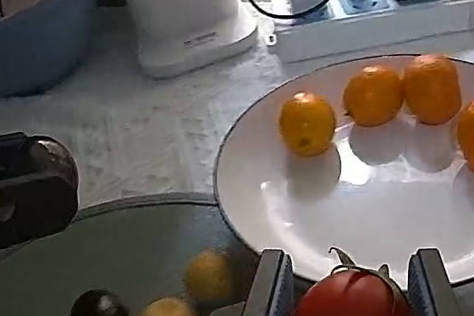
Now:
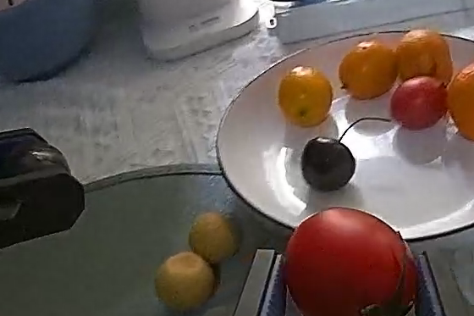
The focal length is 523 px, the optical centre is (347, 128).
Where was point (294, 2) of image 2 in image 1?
[296, 20]
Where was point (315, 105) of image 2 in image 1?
[317, 134]
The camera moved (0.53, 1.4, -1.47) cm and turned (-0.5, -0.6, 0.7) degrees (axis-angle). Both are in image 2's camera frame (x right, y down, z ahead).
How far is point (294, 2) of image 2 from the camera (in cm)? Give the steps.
Match in image 1: (296, 20)
Lens distortion: small
With the camera's turn undone = (296, 20) rotated by (0.5, 0.6, -0.7) degrees = (300, 16)
Shift in y = 16 − 2 = 14 px
Pixels from centre = 16 − 128 = -112 px
Depth = (focal length × move down − pixels from centre × move ahead) / shift = (523 × 1.4 − (-112) × (-1.47)) / 14 = (732.2 − 164.64) / 14 = 567.56 / 14 = 40.5 cm
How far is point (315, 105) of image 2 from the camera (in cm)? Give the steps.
Match in image 1: (317, 134)
Lens distortion: small
With the camera's turn undone = (317, 134) rotated by (0.5, 0.6, -0.7) degrees = (323, 130)
Shift in y = 130 − 105 = 25 px
Pixels from centre = 130 − 128 = 2 px
Depth = (focal length × move down − pixels from centre × move ahead) / shift = (523 × 1.4 − 2 × (-1.47)) / 25 = (732.2 − (-2.94)) / 25 = 735.14 / 25 = 29.4 cm
